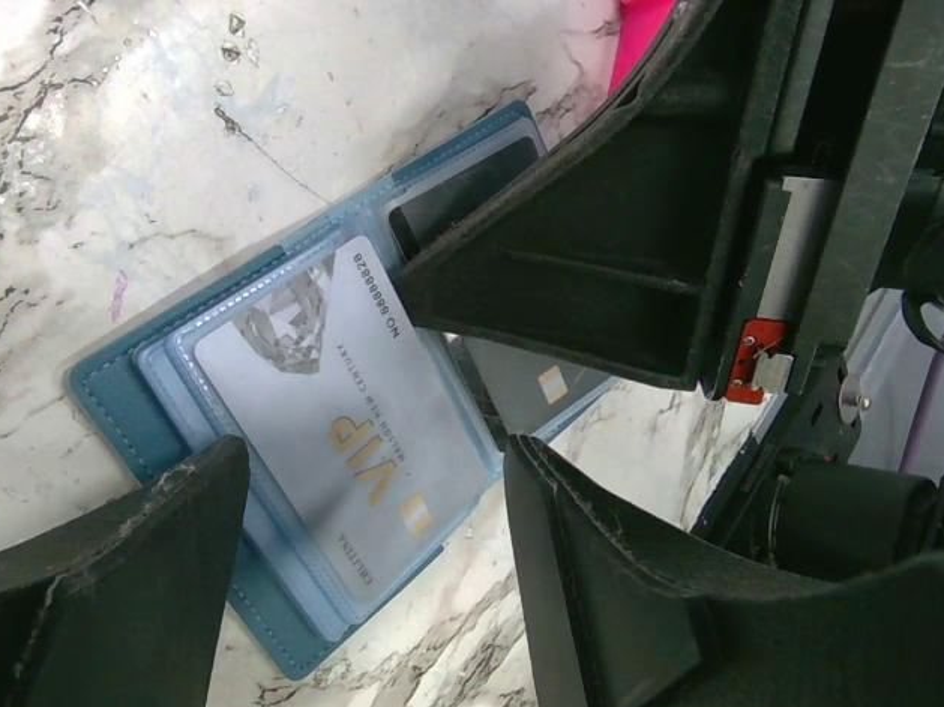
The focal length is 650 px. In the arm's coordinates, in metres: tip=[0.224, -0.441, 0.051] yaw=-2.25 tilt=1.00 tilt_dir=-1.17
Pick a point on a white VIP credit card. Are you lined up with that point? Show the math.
White VIP credit card: pixel (317, 364)
Spot straight below the gripper: (329, 438)
Gap right in the image: about -0.004 m
Gap up in the image: about 0.020 m
Image right, in the arm's axes = (cos(yaw), sin(yaw)) = (cos(-2.25), sin(-2.25)) = (-0.628, -0.778)
Image up, in the arm's axes = (-sin(yaw), cos(yaw)) = (0.778, -0.628)
Move = gap right * image right + gap up * image up = -0.004 * (-0.628, -0.778) + 0.020 * (0.778, -0.628) = (0.018, -0.009) m
Target = tip + move = (0.224, -0.441) + (0.018, -0.009) = (0.242, -0.450) m
Distance to move = sqrt(0.018^2 + (-0.009)^2) = 0.02012 m
Lined up (within 0.02 m)? 0.02012 >= 0.02, so no
